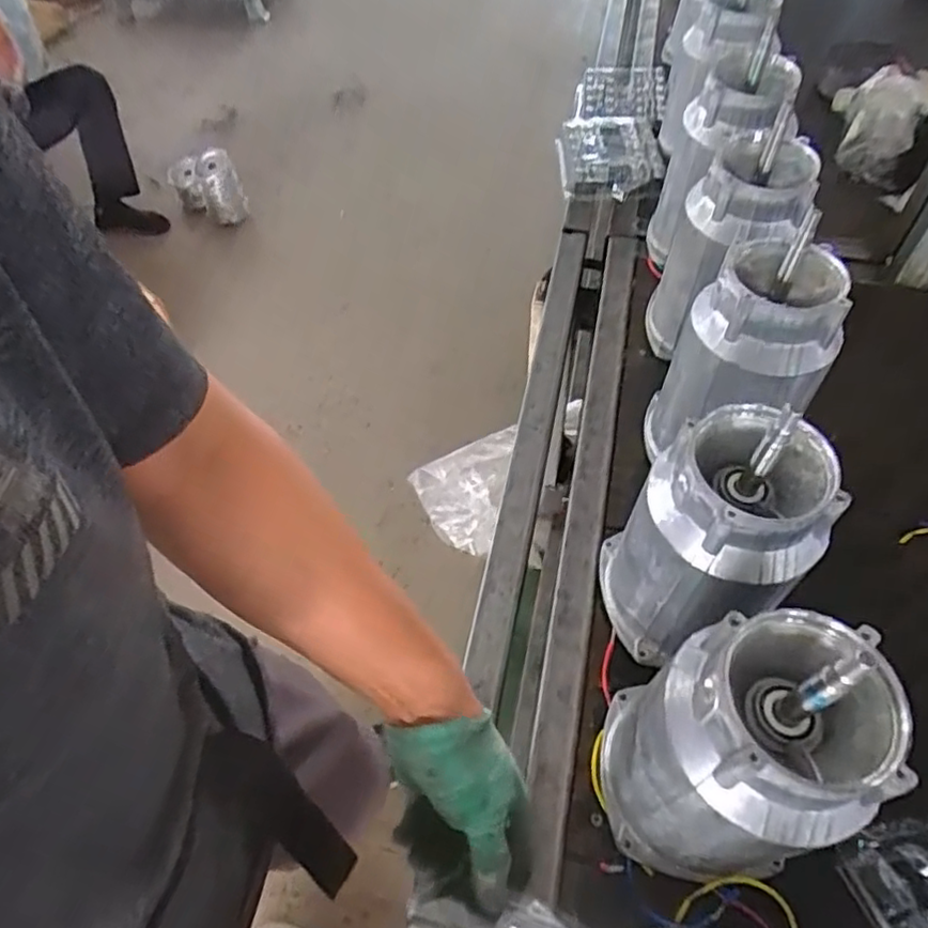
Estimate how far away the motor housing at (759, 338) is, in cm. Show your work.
Edges: (750, 242), (650, 463)
True size ≈ 21.7 cm
Apparent size = sqrt((750 - 650)^2 + (463 - 242)^2) = 243 px
Focal length ≈ 660 px
Distance from the camera = focal length * true size / apparent size = 660 * 21.7 / 243 = 58.9 cm
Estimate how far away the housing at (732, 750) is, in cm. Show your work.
Edges: (601, 744), (912, 744)
True size ≈ 19.2 cm
Apparent size = 912 - 601 = 311 px
Distance from the camera = focal length * true size / apparent size = 660 * 19.2 / 311 = 40.7 cm
